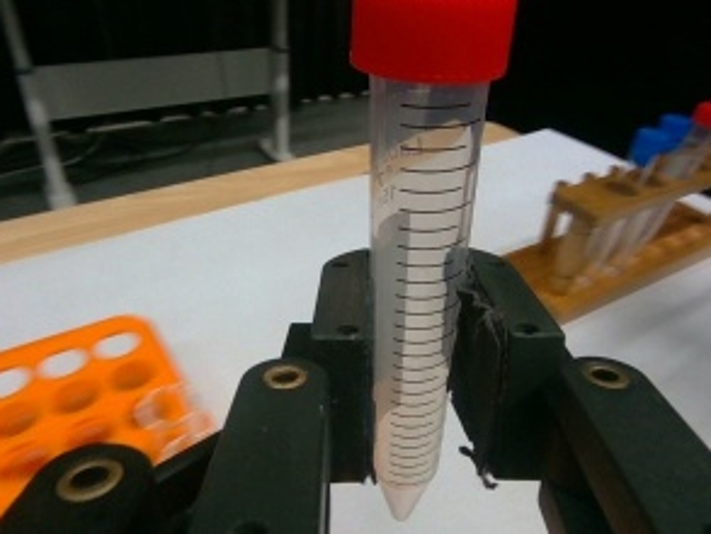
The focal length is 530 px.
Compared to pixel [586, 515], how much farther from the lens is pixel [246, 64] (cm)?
169 centimetres

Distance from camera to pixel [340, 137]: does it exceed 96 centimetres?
yes

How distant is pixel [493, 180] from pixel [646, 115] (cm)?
71 centimetres

